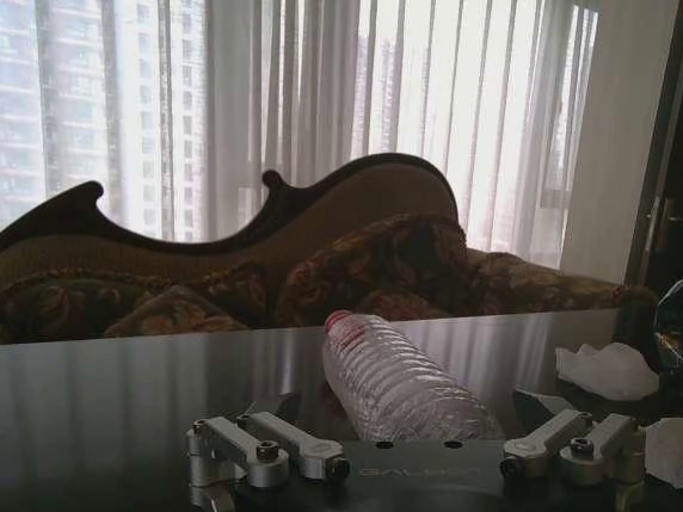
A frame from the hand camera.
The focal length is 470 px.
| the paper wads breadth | 0.044 meters |
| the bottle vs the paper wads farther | The paper wads |
